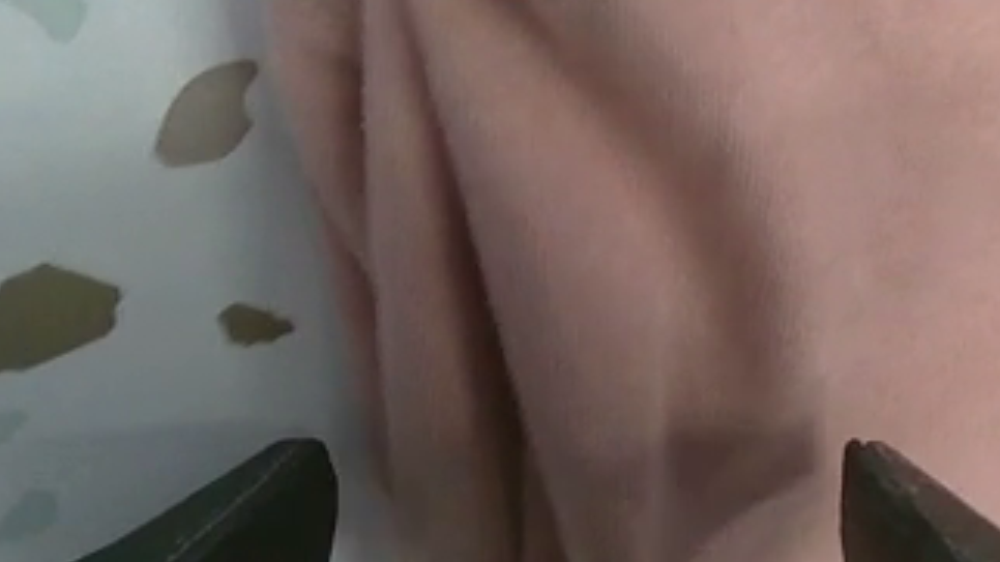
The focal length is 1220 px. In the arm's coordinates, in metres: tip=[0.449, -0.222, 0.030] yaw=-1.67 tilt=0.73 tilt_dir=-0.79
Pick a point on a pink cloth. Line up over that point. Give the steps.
Pink cloth: pixel (809, 48)
Going straight down, the gripper lands at: (580, 461)
Gap right in the picture ~ 0.014 m
Gap up in the picture ~ 0.053 m
Picture right, in the arm's axes = (cos(yaw), sin(yaw)) = (cos(-1.67), sin(-1.67)) = (-0.099, -0.995)
Picture up, in the arm's axes = (-sin(yaw), cos(yaw)) = (0.995, -0.099)
Move = gap right * picture right + gap up * picture up = 0.014 * (-0.099, -0.995) + 0.053 * (0.995, -0.099) = (0.051, -0.019) m
New position = tip + move = (0.449, -0.222) + (0.051, -0.019) = (0.500, -0.241) m
Length of the move = sqrt(0.051**2 + (-0.019)**2) = 0.054 m
Lined up already (within 0.02 m)? 0.054 >= 0.02, so no
